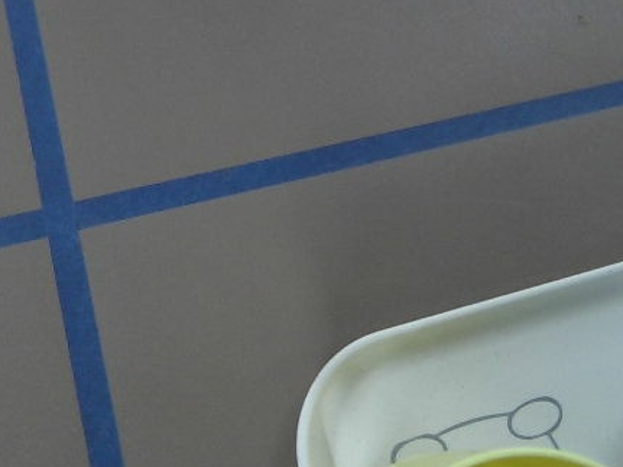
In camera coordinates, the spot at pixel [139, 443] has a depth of twenty-one centimetres.
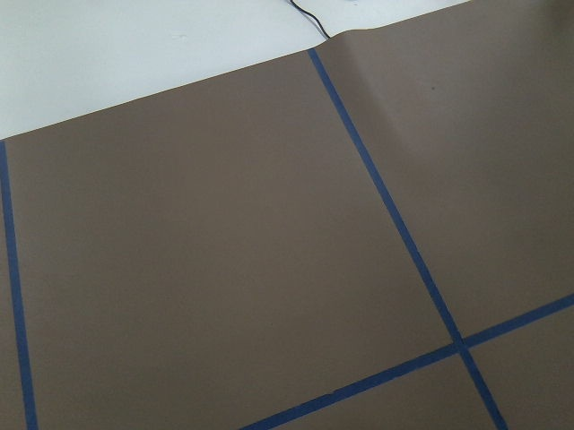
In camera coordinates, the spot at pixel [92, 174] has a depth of forty-eight centimetres.
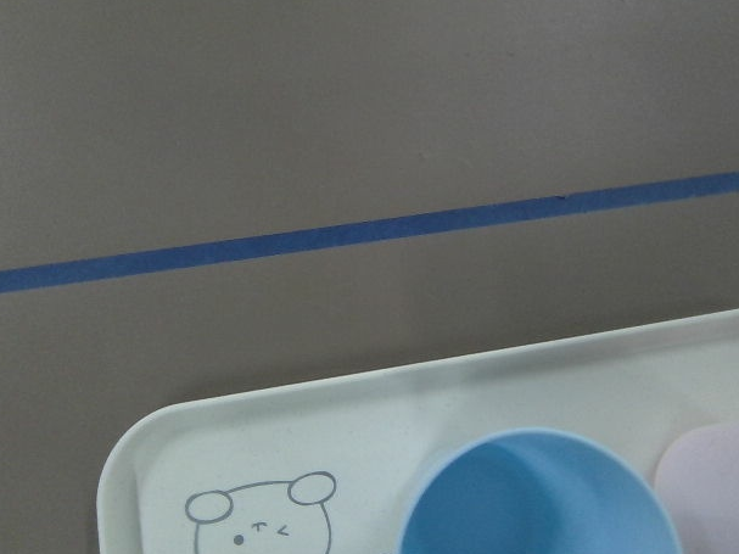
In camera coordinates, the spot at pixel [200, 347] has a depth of twenty-four centimetres.
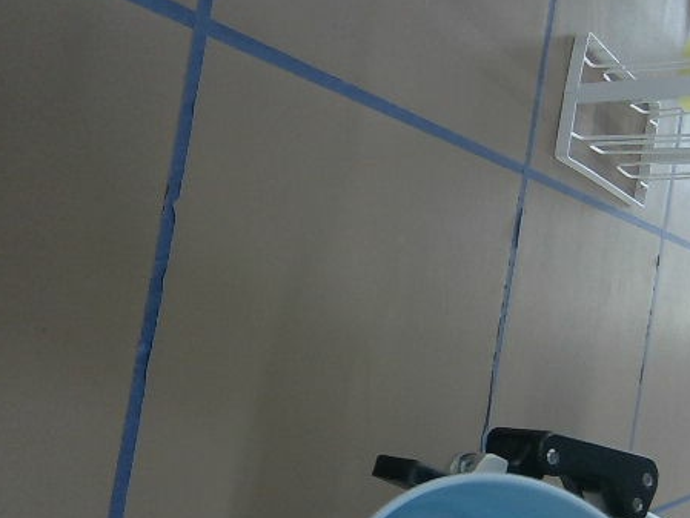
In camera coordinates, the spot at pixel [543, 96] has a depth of seventy centimetres.
